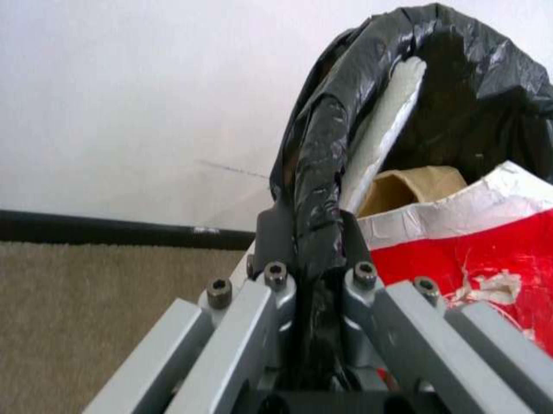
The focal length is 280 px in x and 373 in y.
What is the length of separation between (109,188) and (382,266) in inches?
16.76

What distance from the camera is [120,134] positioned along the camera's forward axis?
1.208 ft

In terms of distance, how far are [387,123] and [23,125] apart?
1.317 feet

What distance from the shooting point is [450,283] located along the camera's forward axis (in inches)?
4.96

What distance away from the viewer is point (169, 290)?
1.718 feet

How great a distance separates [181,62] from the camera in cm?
32.8

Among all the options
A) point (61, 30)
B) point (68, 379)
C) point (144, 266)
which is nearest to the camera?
point (61, 30)

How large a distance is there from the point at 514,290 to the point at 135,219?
1.664 ft

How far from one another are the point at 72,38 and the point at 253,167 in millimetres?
276

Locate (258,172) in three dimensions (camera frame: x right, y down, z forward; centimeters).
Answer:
(-3.0, -4.6, 50.3)

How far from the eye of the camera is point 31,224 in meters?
0.419

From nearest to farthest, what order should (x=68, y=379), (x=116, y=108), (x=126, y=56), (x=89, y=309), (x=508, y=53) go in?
(x=508, y=53), (x=126, y=56), (x=116, y=108), (x=68, y=379), (x=89, y=309)

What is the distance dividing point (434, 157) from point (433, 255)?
0.065 m

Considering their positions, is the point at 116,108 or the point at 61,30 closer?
the point at 61,30

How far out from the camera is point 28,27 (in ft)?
0.857

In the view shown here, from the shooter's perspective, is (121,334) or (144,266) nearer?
(121,334)

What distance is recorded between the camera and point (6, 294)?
15.61 inches

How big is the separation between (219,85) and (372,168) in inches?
11.46

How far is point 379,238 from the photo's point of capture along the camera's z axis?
0.423ft

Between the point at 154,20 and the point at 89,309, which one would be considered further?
the point at 89,309

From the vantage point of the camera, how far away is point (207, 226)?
0.565m

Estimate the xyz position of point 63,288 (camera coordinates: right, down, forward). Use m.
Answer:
(-0.333, 0.097, 0.436)

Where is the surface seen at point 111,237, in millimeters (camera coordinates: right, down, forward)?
(-286, 39, 485)
